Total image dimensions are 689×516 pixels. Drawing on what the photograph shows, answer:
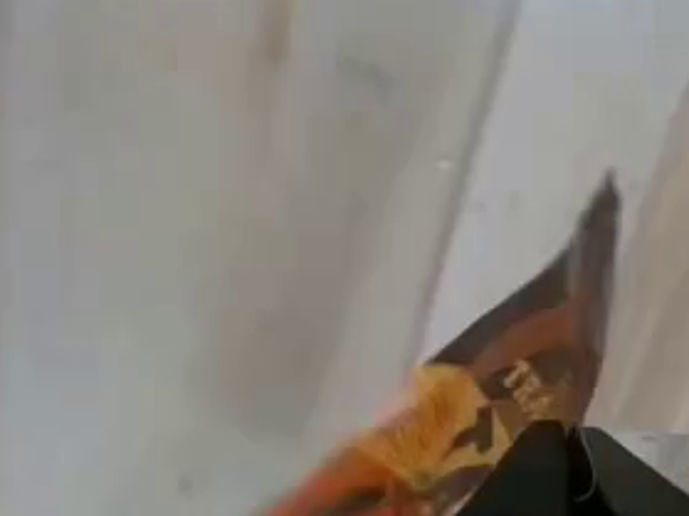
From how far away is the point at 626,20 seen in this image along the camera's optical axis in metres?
0.166

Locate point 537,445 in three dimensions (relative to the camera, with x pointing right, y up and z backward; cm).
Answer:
(2.3, -2.2, -9.1)

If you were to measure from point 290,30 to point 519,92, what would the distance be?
48 mm

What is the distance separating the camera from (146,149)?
0.554 ft

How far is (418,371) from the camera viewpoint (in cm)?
19.7

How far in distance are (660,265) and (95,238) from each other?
130mm

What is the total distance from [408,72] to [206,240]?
0.055 m

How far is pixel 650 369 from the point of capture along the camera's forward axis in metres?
0.206

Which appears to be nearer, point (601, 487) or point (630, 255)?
point (601, 487)

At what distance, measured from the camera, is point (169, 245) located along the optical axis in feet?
0.583

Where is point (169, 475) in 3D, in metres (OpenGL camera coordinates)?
(-0.041, -0.053, -0.202)

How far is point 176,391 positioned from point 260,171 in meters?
0.057

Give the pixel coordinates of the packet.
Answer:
[408,480]

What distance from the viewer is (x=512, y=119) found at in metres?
0.173

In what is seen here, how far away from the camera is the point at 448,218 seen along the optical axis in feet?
0.594

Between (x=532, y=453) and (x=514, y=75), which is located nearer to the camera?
(x=532, y=453)

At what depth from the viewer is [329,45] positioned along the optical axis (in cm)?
16.3

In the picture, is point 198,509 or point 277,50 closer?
point 277,50
